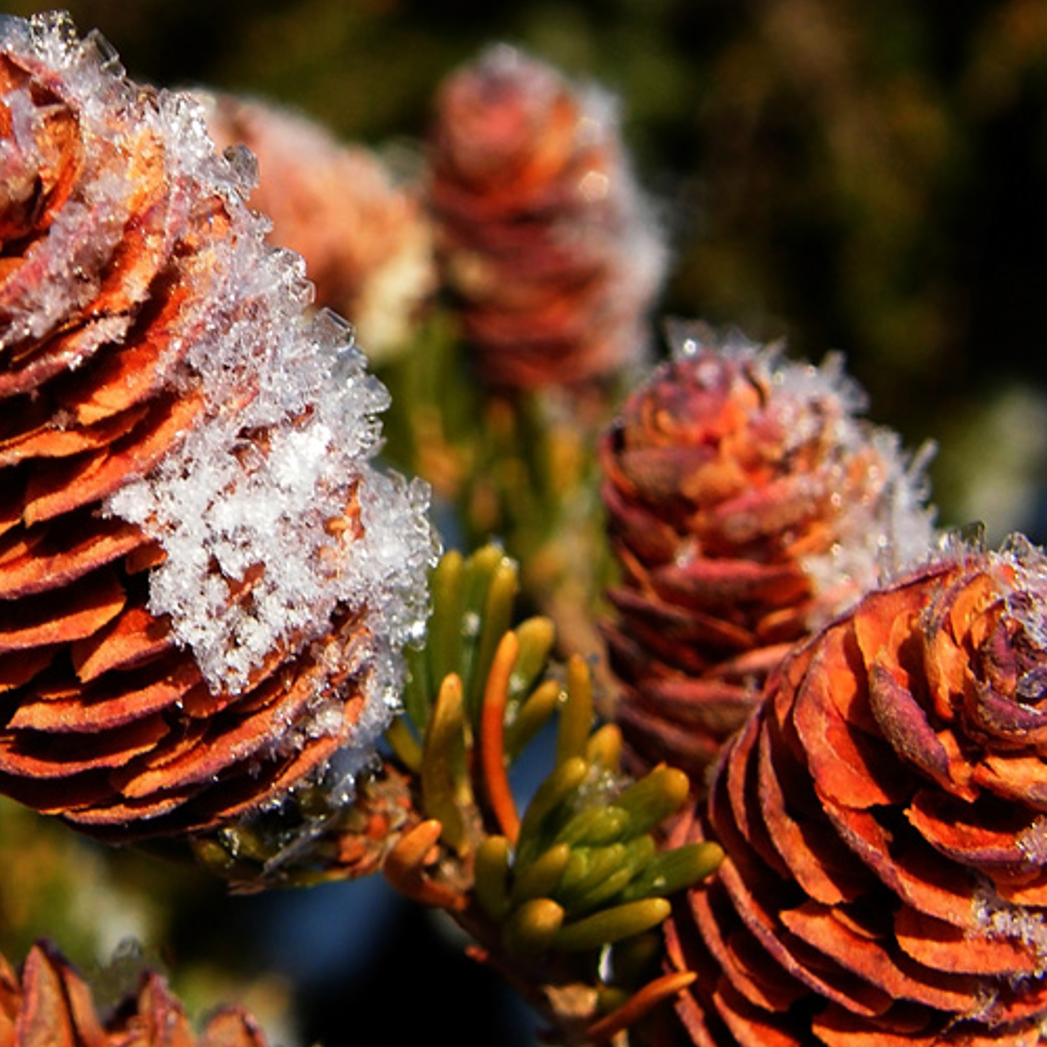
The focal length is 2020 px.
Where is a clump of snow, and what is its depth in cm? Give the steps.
Position in the image: (248, 365)
Endpoints: (34, 19), (386, 710)
Span in pixels = √((386 - 34)² + (710 - 19)²) = 775 px
True span ≈ 3.4 cm
Distance = focal length · true span / span in pixels = 2020 · 3.4 / 775 = 8.9 cm
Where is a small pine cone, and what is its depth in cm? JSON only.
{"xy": [97, 442], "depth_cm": 8.6}
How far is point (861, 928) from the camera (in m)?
0.091
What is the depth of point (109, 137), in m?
0.086
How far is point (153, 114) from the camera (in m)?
0.089
